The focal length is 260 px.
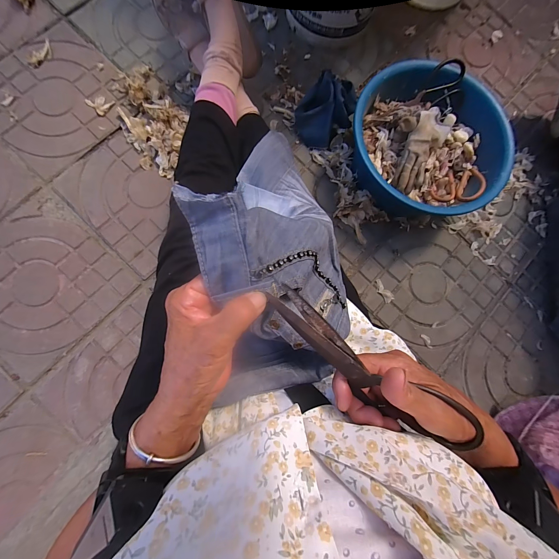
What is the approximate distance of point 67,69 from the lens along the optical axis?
61.9cm

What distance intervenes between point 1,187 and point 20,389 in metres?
0.439

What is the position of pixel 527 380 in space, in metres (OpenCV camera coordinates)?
(0.557, 0.227, 0.597)

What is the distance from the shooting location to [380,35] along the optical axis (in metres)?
0.693

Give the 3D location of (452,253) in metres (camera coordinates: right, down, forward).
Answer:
(0.419, -0.064, 0.640)

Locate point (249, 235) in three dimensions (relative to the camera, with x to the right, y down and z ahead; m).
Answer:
(-0.022, -0.032, 0.189)

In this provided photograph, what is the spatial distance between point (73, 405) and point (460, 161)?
0.975 meters

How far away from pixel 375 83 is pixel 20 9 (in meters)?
0.851

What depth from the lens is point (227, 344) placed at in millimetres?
186

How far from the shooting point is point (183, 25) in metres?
0.507

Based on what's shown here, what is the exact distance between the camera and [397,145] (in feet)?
1.876

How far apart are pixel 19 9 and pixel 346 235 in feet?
3.107

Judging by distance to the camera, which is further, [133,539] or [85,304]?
[85,304]

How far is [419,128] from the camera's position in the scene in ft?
1.715

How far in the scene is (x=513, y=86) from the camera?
2.348 ft

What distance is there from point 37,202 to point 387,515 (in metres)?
0.800

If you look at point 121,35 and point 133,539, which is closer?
point 133,539

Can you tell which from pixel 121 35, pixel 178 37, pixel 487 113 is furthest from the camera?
pixel 121 35

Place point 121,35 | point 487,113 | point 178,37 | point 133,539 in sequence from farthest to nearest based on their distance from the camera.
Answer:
point 121,35, point 487,113, point 178,37, point 133,539

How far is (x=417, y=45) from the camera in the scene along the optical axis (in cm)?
71.5

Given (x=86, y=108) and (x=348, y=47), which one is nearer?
(x=86, y=108)

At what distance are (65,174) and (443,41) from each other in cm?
102.2

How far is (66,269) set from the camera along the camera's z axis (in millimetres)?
569
